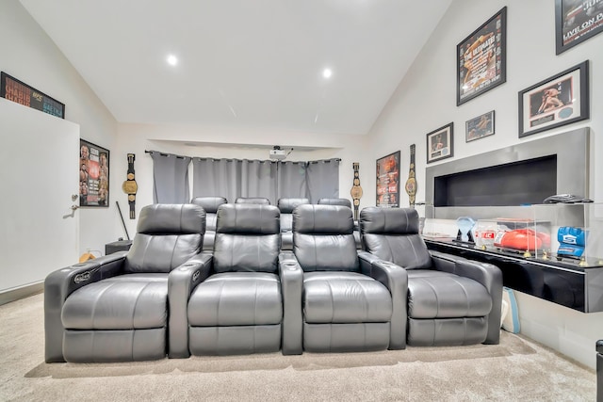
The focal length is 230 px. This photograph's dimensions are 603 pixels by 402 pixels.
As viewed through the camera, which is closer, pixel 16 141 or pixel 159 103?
pixel 16 141

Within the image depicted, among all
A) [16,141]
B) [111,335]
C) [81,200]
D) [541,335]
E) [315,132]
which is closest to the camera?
[111,335]

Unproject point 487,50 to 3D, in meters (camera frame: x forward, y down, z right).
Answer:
(2.23, -1.44, 1.77)

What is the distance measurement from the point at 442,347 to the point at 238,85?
390cm

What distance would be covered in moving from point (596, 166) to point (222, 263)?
268 centimetres

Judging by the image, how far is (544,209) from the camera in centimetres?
171

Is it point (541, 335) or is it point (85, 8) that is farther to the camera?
point (85, 8)

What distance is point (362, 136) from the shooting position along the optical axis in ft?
16.0

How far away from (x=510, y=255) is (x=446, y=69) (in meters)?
2.22

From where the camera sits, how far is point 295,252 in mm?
2098

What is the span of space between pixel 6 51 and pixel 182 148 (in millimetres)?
2449

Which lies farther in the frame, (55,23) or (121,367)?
(55,23)

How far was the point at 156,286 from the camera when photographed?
150 centimetres

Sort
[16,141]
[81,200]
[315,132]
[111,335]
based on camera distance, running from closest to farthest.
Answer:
[111,335]
[16,141]
[81,200]
[315,132]

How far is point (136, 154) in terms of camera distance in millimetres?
4281

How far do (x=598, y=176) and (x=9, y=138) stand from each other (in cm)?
476

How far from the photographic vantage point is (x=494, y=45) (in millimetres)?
2156

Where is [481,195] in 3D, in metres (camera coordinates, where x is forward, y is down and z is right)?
(2.40, -0.06, 1.85)

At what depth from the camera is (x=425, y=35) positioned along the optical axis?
2963 millimetres

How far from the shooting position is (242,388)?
126 centimetres

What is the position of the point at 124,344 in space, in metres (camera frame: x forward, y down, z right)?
(1.39, 0.85, -1.05)

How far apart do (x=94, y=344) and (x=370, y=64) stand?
403 cm

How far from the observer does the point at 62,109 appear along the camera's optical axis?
9.89ft
